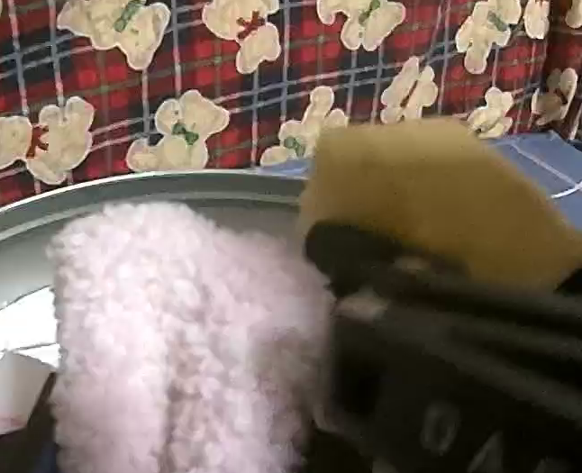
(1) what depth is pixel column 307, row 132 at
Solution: 43.5 centimetres
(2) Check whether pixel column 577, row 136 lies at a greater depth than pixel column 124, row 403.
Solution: Yes
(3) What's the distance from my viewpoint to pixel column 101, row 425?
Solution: 8.8 centimetres
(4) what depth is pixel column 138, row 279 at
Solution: 10.3 centimetres
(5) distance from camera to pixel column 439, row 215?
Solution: 12.1 centimetres
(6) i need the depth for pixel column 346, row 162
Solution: 13.5 centimetres
